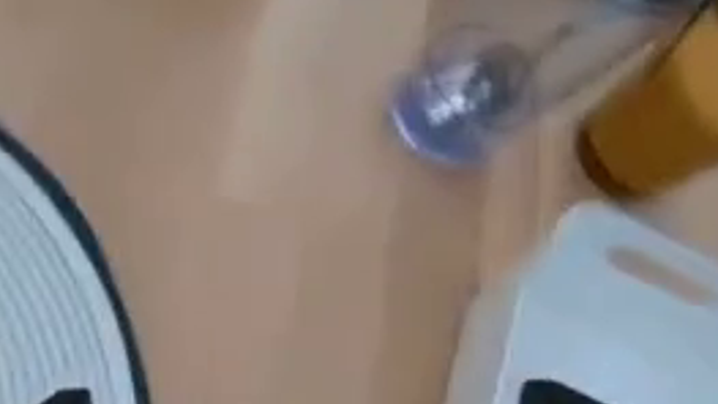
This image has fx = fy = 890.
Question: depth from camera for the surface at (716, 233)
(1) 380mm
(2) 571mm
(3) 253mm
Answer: (2)

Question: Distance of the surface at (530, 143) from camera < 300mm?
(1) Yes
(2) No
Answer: (2)

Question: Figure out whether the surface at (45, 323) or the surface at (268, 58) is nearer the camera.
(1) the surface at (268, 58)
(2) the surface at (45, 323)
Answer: (2)

